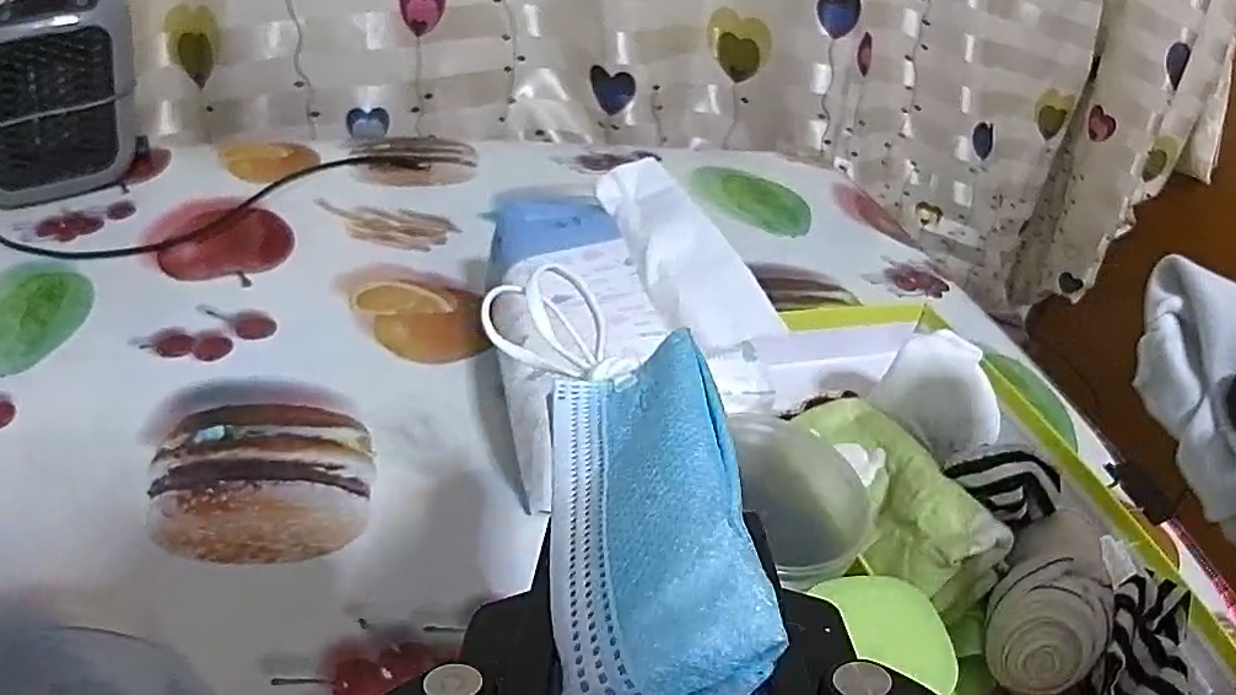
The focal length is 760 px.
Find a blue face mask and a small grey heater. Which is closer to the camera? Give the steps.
Blue face mask: pixel (665, 607), depth ≈ 8.2 cm
Small grey heater: pixel (52, 129), depth ≈ 35.1 cm
Depths: 8.2 < 35.1
Closer: blue face mask
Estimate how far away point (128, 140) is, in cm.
39.9
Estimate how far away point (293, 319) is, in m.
0.34
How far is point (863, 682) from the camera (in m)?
0.08
